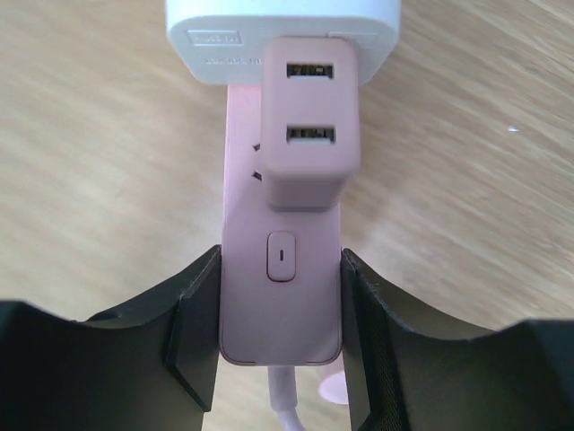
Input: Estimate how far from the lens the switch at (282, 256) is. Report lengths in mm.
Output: Its depth is about 129 millimetres.
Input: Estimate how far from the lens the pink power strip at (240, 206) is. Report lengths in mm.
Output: Its depth is about 133 millimetres.
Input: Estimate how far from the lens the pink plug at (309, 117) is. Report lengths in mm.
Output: Its depth is about 98 millimetres.
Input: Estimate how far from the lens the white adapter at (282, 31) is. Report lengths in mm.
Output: Its depth is about 99 millimetres.
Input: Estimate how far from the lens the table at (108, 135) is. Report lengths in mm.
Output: Its depth is about 215 millimetres.
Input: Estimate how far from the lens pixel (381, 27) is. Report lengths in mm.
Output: Its depth is about 97 millimetres.
